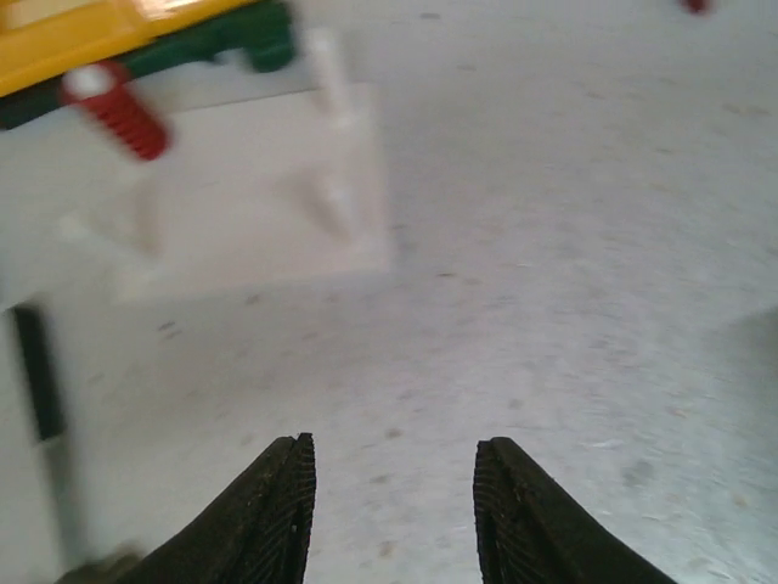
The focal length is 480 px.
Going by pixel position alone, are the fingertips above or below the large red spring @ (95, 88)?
Below
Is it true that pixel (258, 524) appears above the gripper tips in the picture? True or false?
False
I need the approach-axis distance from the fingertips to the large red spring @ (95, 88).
About 18.5 centimetres
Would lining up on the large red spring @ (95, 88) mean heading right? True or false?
False
